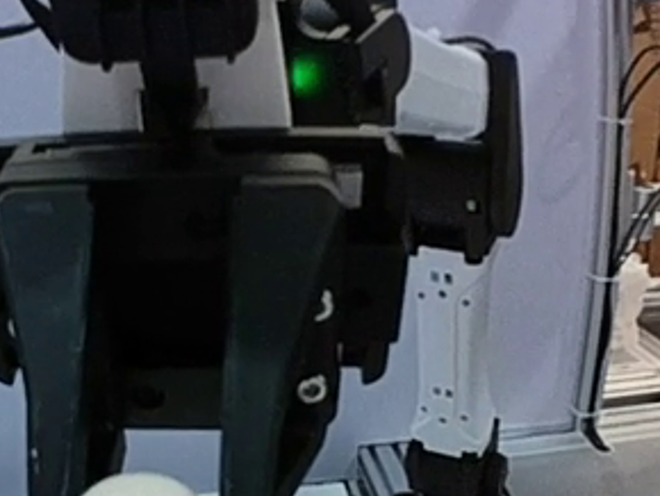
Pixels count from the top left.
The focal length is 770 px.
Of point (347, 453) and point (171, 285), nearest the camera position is point (171, 285).
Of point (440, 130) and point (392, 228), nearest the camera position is point (392, 228).
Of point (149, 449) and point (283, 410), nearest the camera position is point (283, 410).
